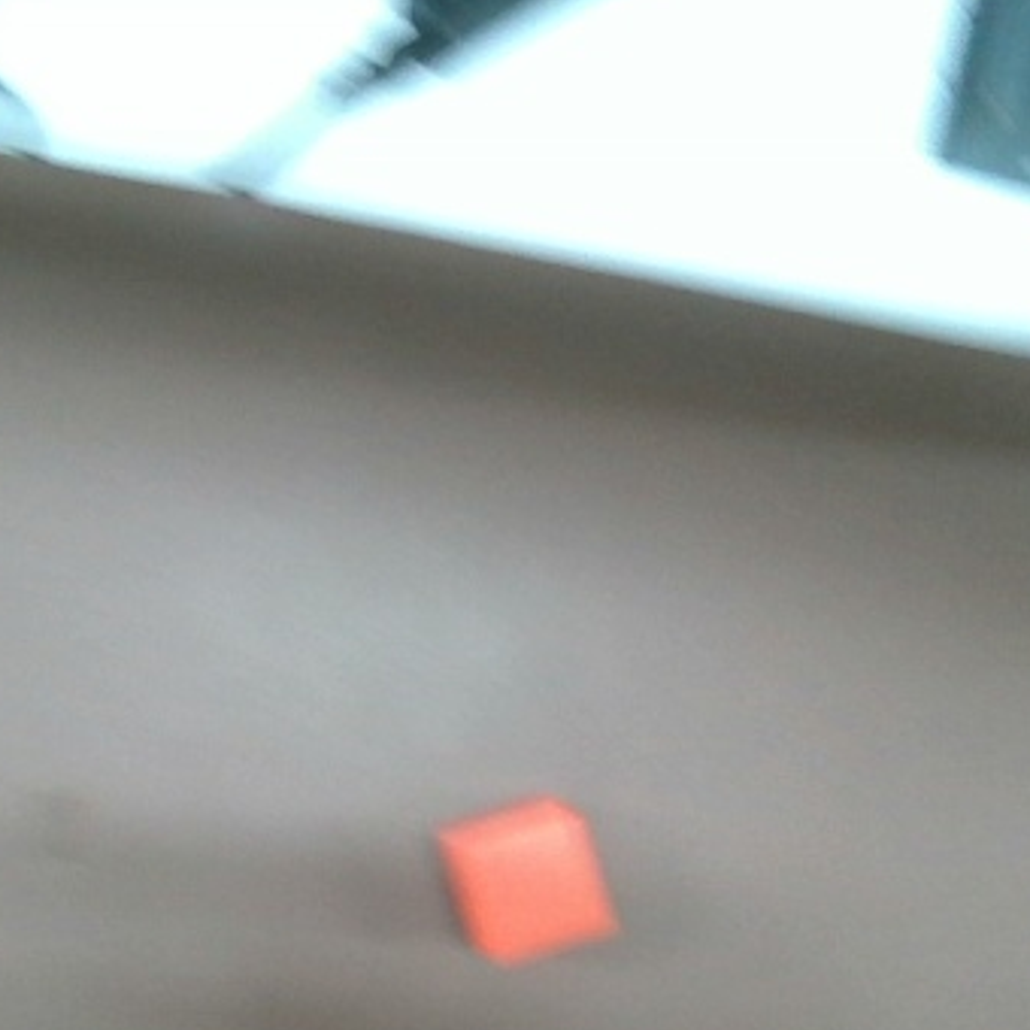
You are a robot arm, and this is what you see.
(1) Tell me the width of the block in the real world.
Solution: about 5.8 cm
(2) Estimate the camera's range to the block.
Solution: about 45.5 cm
